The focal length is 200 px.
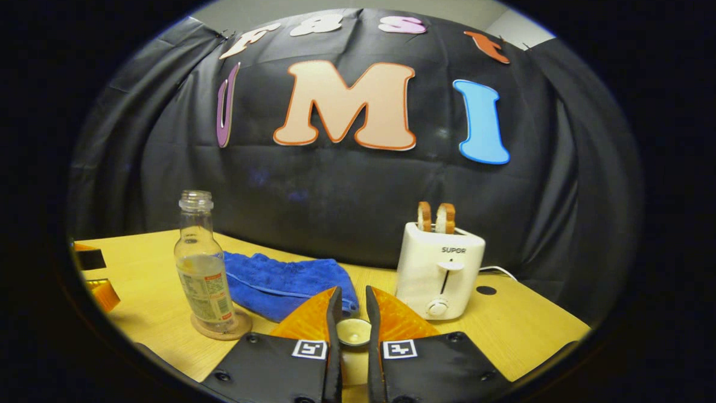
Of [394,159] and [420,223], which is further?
[394,159]

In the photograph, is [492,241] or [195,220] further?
[492,241]

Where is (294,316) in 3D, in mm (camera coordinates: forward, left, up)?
(89, 37, -75)

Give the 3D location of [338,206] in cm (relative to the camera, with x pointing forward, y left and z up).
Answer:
(49.1, 4.9, -1.6)

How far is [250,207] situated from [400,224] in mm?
445

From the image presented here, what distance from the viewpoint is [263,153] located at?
486mm

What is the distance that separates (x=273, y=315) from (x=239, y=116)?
63.2cm

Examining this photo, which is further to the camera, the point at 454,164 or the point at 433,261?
the point at 454,164

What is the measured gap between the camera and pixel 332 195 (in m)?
0.487

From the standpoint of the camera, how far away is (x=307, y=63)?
17.58 inches

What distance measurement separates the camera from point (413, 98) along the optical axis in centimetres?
44.2

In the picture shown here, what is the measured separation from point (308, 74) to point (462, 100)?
46.2 centimetres

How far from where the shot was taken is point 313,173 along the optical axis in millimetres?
482

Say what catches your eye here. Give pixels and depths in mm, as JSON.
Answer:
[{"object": "small pale teacup lid", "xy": [354, 332], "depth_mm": 92}]

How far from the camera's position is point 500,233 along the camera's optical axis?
427mm

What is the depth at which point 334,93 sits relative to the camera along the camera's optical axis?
44.7 cm

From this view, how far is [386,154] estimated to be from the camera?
1.510 feet

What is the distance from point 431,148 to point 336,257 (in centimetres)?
42.7
